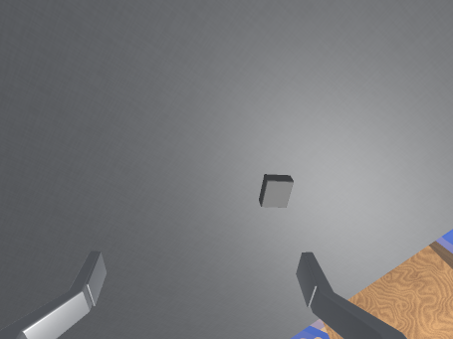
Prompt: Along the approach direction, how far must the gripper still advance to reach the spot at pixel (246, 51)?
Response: about 4.5 inches

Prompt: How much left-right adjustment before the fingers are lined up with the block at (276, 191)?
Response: 2.5 inches right

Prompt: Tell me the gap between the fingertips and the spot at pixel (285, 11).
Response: about 6.6 inches

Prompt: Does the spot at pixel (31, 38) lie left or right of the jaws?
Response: left

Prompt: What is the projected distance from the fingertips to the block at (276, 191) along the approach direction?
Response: about 4.0 inches

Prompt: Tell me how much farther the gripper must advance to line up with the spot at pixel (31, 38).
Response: about 4.3 inches

